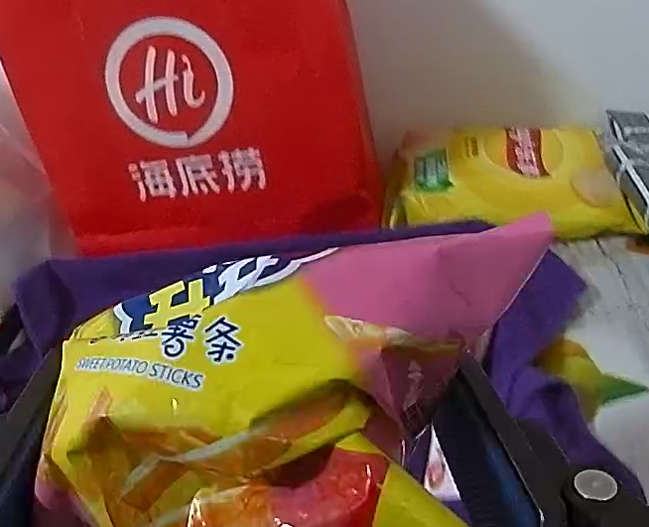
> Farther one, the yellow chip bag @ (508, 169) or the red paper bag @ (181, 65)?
yellow chip bag
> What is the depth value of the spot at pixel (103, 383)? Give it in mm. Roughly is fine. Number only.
82
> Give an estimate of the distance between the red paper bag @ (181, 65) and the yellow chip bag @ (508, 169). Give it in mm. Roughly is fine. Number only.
233
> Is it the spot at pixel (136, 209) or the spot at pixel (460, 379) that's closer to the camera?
spot at pixel (460, 379)
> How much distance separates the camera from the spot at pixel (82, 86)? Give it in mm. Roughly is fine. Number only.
360
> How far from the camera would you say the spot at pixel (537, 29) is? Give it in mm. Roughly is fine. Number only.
440
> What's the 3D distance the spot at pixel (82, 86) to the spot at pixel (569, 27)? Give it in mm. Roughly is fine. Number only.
371
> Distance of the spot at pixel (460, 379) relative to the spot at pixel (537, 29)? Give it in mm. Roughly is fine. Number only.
417
